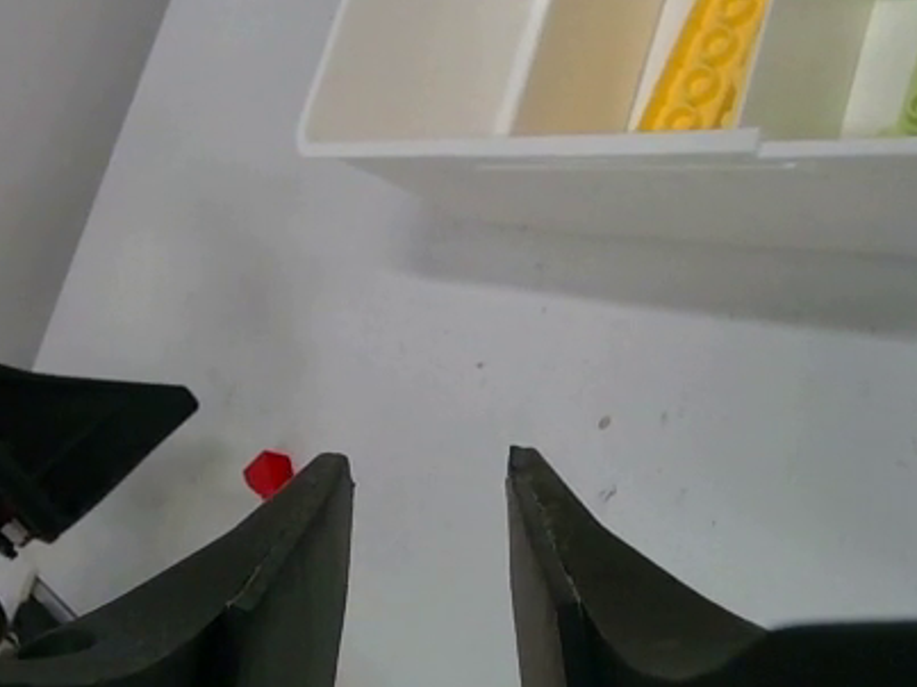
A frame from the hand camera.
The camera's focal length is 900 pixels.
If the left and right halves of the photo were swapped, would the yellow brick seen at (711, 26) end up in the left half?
Yes

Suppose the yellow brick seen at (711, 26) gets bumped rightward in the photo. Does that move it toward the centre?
No

